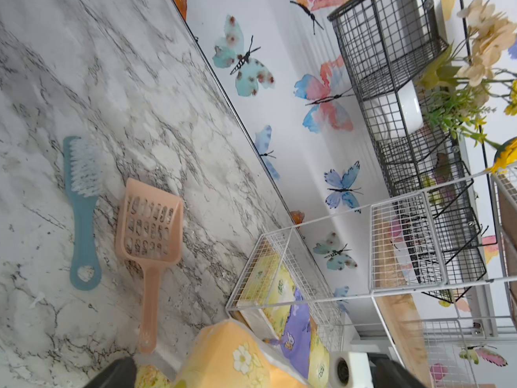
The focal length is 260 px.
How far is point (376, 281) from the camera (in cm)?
33.9
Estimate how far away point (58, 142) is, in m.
0.29
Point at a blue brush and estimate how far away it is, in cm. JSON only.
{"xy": [80, 153], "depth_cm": 29.7}
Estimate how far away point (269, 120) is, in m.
0.63
